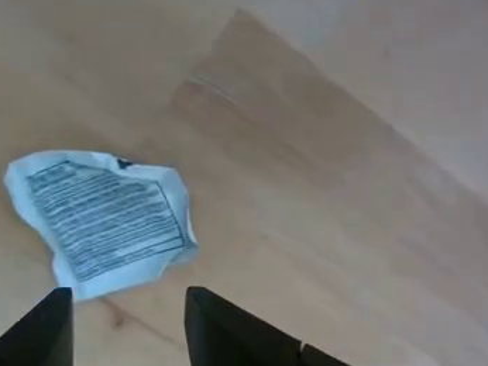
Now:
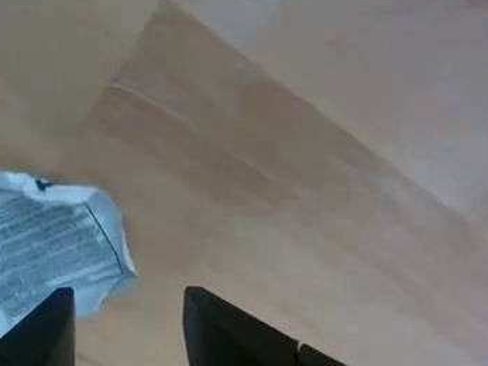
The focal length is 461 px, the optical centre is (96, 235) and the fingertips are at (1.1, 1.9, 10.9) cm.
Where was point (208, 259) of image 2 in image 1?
[259, 232]
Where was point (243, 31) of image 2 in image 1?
[308, 38]
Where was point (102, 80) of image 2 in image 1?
[179, 75]
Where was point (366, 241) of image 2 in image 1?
[399, 221]
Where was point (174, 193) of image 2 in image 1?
[235, 174]
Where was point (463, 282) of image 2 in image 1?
[485, 262]
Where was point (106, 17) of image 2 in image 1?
[189, 22]
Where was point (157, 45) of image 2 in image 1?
[231, 48]
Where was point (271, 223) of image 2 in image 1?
[315, 203]
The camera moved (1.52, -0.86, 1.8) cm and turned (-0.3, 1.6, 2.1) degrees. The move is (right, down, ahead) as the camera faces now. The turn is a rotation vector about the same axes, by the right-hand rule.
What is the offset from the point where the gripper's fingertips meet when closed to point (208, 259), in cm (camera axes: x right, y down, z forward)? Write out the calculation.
In image 1: (259, 232)
Lens distortion: small
With the camera's turn undone = (259, 232) rotated by (0.3, -1.6, -2.1) degrees = (244, 224)
Disparity in x = 244 - 208 = 36 px
Pixels from centre = 244 - 96 = 148 px
Depth = (focal length × move right - pixels from centre × move ahead) / disparity = (461 × 1.52 - 148 × 1.8) / 36 = (700.72 - 266.4) / 36 = 434.32 / 36 = 12.1 cm
Right of the camera = (x - centre x) × depth / focal length = (208 - 96) × 12.1 / 461 = 2.9 cm
Down from the camera = (y - centre y) × depth / focal length = (259 - 235) × 12.1 / 461 = 0.6 cm
From the fingertips = (right, down, depth) - fingertips = (2.9, 0.6, 12.1) - (1.1, 1.9, 10.9) = (1.8, -1.3, 1.2) cm
Between the fingers? no
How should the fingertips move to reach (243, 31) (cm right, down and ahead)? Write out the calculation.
In image 1: (308, 38)
Lens distortion: small
With the camera's turn undone = (308, 38) rotated by (0.3, -1.6, -2.1) degrees = (286, 30)
Disparity in x = 286 - 243 = 43 px
Pixels from centre = 286 - 96 = 190 px
Depth = (focal length × move right - pixels from centre × move ahead) / disparity = (461 × 1.52 - 190 × 1.8) / 43 = (700.72 - 342) / 43 = 358.72 / 43 = 8.3 cm
Right of the camera = (x - centre x) × depth / focal length = (243 - 96) × 8.3 / 461 = 2.6 cm
Down from the camera = (y - centre y) × depth / focal length = (31 - 235) × 8.3 / 461 = -3.7 cm
From the fingertips = (right, down, depth) - fingertips = (2.6, -3.7, 8.3) - (1.1, 1.9, 10.9) = (1.5, -5.6, -2.6) cm
Between the fingers? no
